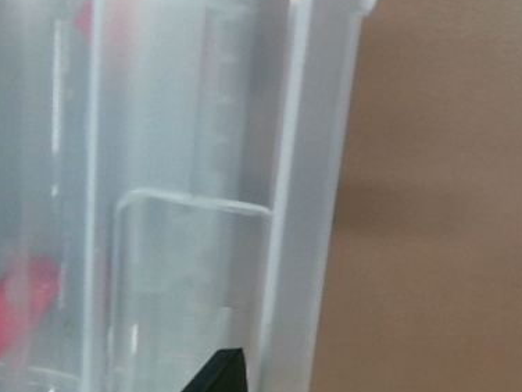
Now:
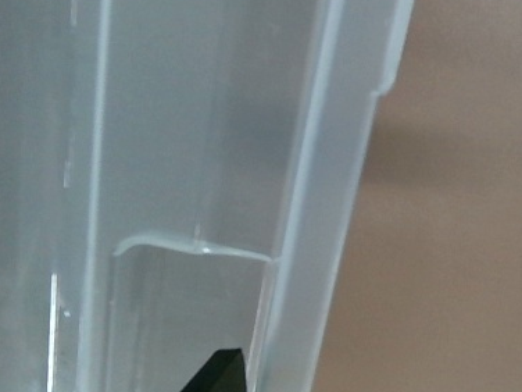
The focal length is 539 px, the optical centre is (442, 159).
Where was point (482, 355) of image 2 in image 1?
out of view
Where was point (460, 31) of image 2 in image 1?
out of view
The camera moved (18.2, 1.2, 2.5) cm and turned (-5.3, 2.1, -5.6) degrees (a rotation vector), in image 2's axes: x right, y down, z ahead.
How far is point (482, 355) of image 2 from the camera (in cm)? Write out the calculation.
Match in image 1: out of view, so can't triangulate
Estimated depth: about 36.6 cm
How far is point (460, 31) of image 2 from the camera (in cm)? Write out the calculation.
Match in image 1: out of view, so can't triangulate
Estimated depth: about 29.0 cm
